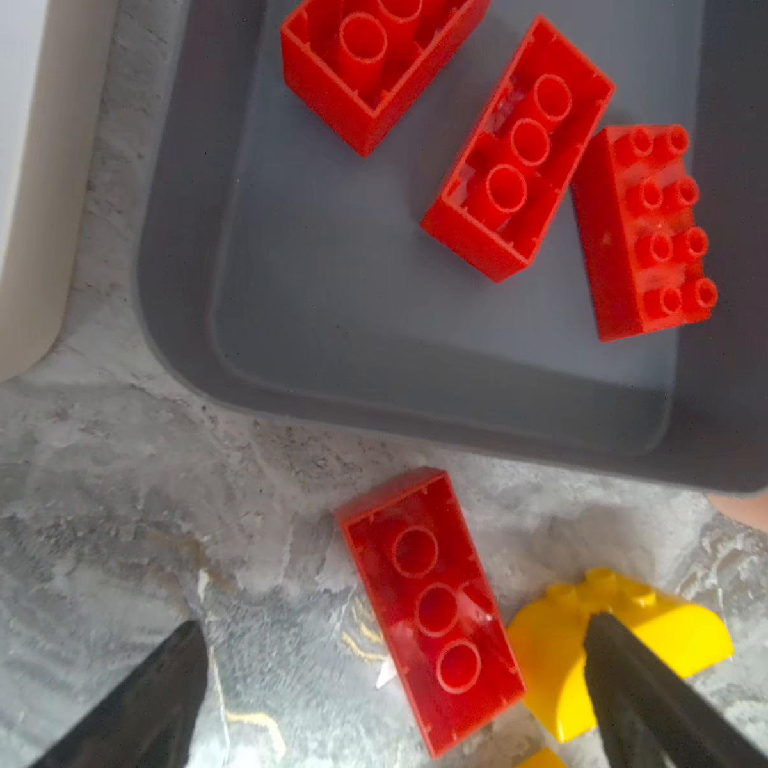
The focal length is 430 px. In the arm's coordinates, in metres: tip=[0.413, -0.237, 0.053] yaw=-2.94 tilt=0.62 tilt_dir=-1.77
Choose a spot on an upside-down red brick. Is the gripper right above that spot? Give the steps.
Upside-down red brick: at (430, 612)
Where the gripper would land: (371, 612)
Error right in the picture: about 0.018 m
Error up in the picture: about -0.003 m
Picture right, in the arm's axes = (cos(yaw), sin(yaw)) = (cos(-2.94), sin(-2.94)) = (-0.980, -0.200)
Picture up, in the arm's axes = (-sin(yaw), cos(yaw)) = (0.200, -0.980)
Move = error right * picture right + error up * picture up = 0.018 * (-0.980, -0.200) + (-0.003) * (0.200, -0.980) = (-0.018, -0.001) m
New position = tip + move = (0.413, -0.237) + (-0.018, -0.001) = (0.395, -0.238) m
Distance to move = sqrt((-0.018)^2 + (-0.001)^2) = 0.018 m
Lined up (within 0.02 m)? 0.018 < 0.02, so yes
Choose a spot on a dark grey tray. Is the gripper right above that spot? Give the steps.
Dark grey tray: at (176, 265)
Where the gripper would land: (371, 612)
Error right in the picture: about -0.049 m
Error up in the picture: about 0.079 m
Picture right, in the arm's axes = (cos(yaw), sin(yaw)) = (cos(-2.94), sin(-2.94)) = (-0.980, -0.200)
Picture up, in the arm's axes = (-sin(yaw), cos(yaw)) = (0.200, -0.980)
Move = error right * picture right + error up * picture up = -0.049 * (-0.980, -0.200) + 0.079 * (0.200, -0.980) = (0.064, -0.068) m
New position = tip + move = (0.413, -0.237) + (0.064, -0.068) = (0.477, -0.305) m
Distance to move = sqrt(0.064^2 + (-0.068)^2) = 0.093 m
Lined up (within 0.02 m)? 0.093 >= 0.02, so no
